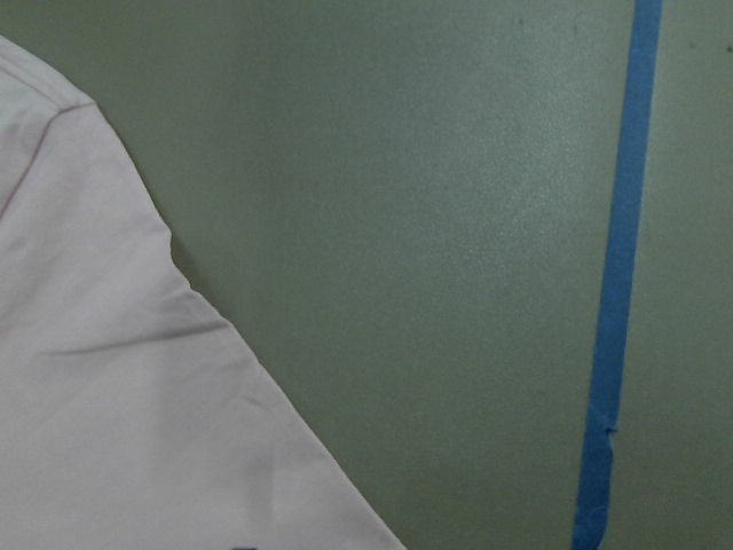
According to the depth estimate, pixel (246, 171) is 199mm from the camera.
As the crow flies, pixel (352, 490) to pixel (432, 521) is 27mm.
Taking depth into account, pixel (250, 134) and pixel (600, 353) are 148mm apart.
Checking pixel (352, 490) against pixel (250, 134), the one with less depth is pixel (352, 490).
